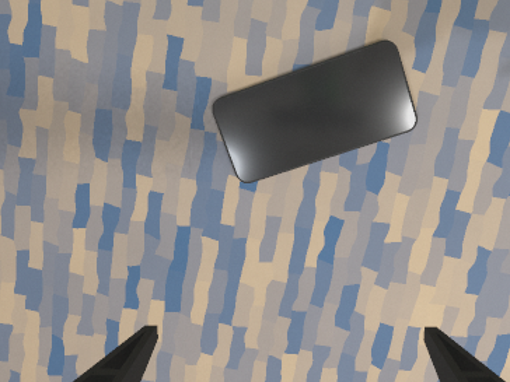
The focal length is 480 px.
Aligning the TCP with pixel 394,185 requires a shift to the right.
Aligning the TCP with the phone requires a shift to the right.
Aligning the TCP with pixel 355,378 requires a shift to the right.
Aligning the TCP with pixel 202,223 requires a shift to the left.
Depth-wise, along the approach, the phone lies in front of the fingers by 246 mm.
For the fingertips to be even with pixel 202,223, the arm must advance 259 mm.
